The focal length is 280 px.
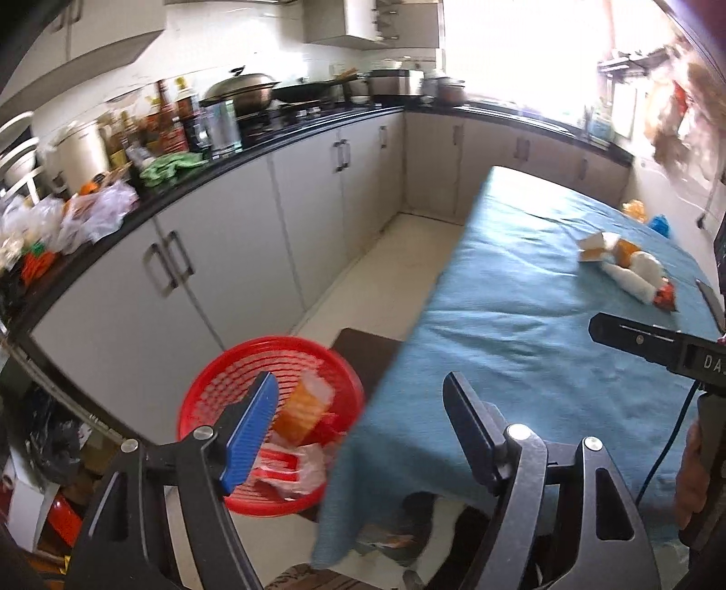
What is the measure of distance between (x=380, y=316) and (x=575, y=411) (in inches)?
41.69

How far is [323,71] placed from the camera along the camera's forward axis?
4.471 feet

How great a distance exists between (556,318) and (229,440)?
0.29 meters

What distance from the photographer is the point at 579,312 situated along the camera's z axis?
0.777 feet

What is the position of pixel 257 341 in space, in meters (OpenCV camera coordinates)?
(-0.125, 0.048, 0.319)

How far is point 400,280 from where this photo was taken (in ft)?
4.51

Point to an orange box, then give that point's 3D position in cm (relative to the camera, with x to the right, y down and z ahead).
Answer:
[301,406], at (-7.2, 12.6, 31.5)

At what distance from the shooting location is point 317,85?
95.4 cm

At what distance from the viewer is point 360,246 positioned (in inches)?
57.04

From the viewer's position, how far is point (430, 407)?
0.18m

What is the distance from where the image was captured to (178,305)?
0.59 metres

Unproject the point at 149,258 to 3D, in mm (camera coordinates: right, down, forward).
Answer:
(-471, -97, 481)

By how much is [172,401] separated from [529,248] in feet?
2.94

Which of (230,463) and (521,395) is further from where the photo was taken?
(521,395)

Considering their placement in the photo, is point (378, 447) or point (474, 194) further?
point (474, 194)

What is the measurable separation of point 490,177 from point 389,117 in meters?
1.03

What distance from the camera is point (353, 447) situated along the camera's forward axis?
177 millimetres

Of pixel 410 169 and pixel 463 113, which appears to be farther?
pixel 410 169

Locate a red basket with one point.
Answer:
[272,422]
